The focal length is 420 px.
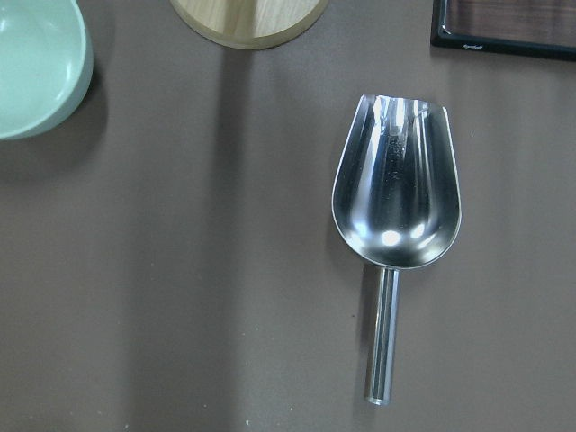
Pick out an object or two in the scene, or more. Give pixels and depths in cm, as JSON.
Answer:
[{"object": "steel scoop", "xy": [395, 193], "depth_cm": 32.9}]

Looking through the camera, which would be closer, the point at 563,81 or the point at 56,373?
the point at 56,373

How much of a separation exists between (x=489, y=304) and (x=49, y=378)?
1.196 ft

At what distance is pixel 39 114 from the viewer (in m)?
0.339

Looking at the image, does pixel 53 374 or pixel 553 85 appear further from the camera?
pixel 553 85

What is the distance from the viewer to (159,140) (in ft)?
1.141

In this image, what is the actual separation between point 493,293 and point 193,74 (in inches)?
12.27

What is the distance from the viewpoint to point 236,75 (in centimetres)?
35.3

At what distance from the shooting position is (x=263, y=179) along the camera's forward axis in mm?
348

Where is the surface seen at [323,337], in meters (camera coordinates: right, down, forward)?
(0.028, 0.101, 0.342)

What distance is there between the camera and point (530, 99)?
14.05 inches

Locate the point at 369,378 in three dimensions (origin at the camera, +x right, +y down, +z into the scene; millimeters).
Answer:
(56, 115, 293)

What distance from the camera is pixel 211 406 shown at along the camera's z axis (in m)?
0.337

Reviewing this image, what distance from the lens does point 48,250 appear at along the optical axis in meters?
0.341

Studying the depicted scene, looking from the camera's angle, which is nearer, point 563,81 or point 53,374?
point 53,374

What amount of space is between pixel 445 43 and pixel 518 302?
227 mm

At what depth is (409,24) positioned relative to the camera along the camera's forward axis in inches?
14.12

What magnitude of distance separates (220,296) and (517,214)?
258 millimetres
